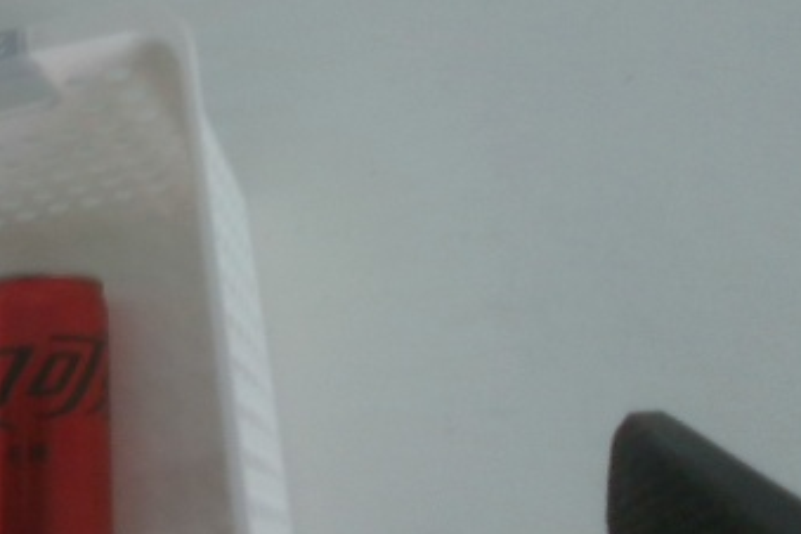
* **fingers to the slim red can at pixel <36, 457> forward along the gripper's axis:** 0.238 m
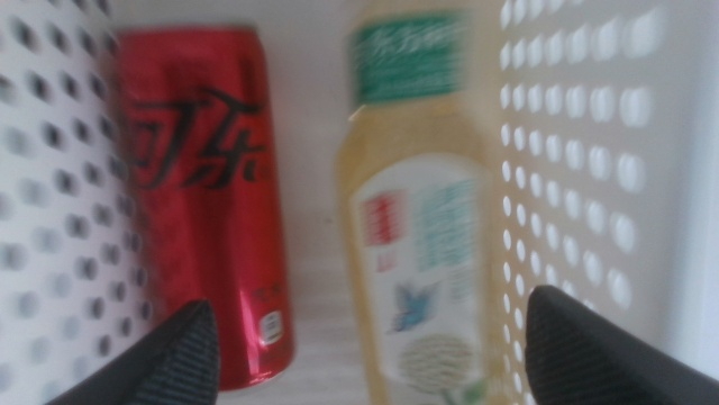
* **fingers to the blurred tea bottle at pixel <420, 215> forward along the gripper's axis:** 0.077 m
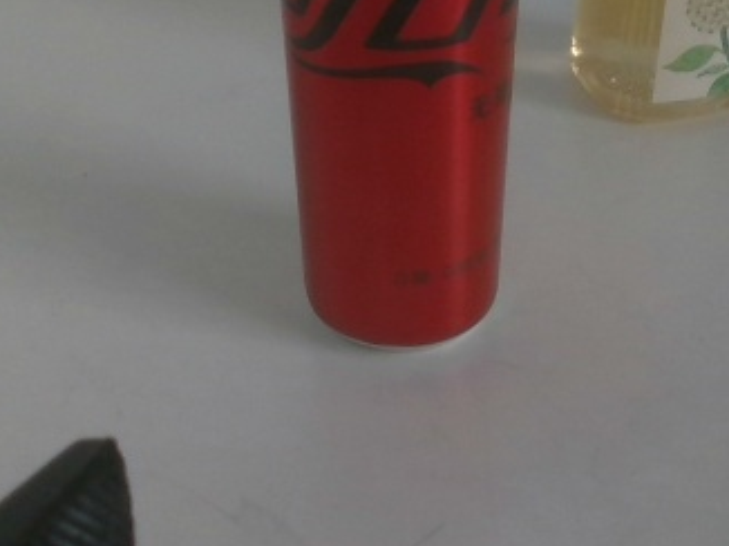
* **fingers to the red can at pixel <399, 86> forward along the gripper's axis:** 0.118 m
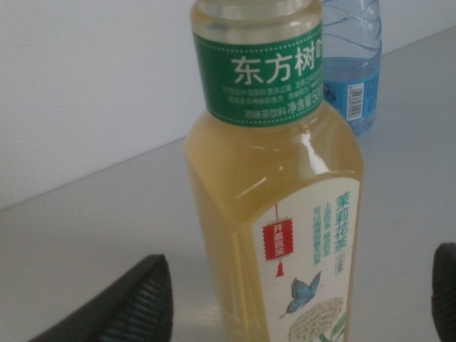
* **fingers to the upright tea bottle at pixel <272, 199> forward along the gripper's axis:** 0.031 m
